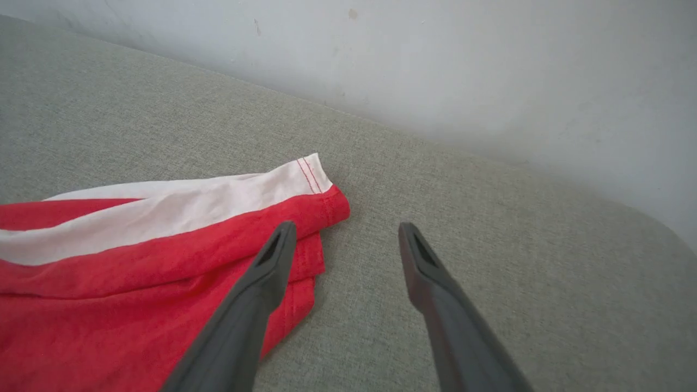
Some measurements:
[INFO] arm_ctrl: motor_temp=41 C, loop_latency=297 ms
Q1. the spot at (337,134) vs the spot at (405,56), which is further away
A1. The spot at (405,56) is the more distant one.

Q2. I want the one farther from the camera, the spot at (597,243) or the spot at (280,56).
A2. My answer is the spot at (280,56).

Q3. Can you tell me which is farther away, the spot at (305,275) or the pale wall near (489,66)?
A3. The pale wall near (489,66), by depth.

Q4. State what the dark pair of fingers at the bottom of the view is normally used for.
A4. Grasping and holding objects

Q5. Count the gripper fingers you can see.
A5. Two

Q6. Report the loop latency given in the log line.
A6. The loop latency is 297 ms.

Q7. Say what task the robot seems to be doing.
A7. Handling or folding fabric

Q8. Camera distance of the spot near (135,282)? Round it.
A8. About 16cm.

